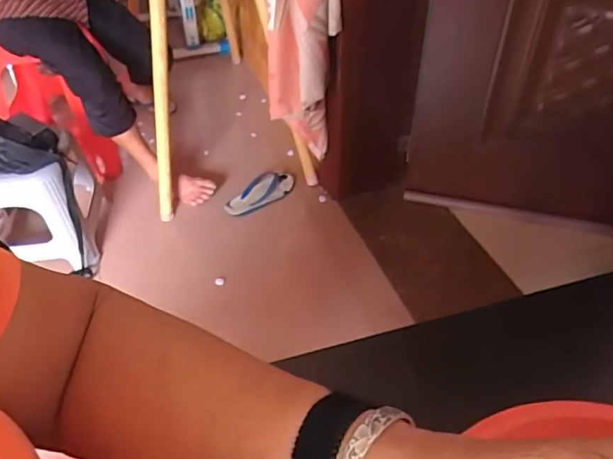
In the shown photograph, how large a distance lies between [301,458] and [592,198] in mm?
1432

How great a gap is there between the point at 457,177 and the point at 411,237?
0.905 ft

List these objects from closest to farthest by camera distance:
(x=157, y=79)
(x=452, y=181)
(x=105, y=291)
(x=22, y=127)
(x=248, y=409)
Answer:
(x=248, y=409) < (x=105, y=291) < (x=22, y=127) < (x=157, y=79) < (x=452, y=181)

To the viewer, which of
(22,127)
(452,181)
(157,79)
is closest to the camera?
(22,127)

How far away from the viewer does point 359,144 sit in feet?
5.409

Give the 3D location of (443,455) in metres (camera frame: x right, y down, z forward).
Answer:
(0.049, 0.081, 0.200)

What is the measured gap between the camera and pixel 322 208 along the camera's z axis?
5.197 ft

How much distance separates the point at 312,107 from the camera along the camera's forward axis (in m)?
1.296

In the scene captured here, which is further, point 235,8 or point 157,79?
point 235,8

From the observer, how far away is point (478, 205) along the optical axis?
1.584 m

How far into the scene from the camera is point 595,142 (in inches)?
51.67

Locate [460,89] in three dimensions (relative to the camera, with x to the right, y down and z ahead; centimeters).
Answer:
(41.1, -38.0, 142.9)

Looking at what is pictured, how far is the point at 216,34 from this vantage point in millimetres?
2383

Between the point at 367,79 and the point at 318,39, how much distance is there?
1.235ft

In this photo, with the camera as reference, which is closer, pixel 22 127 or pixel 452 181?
pixel 22 127

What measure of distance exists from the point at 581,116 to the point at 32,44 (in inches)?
52.94

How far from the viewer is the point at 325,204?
5.194ft

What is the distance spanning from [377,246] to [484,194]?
1.227ft

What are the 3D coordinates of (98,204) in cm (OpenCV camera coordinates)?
(-60.2, -7.3, 146.7)

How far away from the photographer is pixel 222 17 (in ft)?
7.774

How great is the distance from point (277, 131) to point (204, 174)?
288 mm

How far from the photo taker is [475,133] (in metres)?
1.443

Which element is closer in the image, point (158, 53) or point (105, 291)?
point (105, 291)
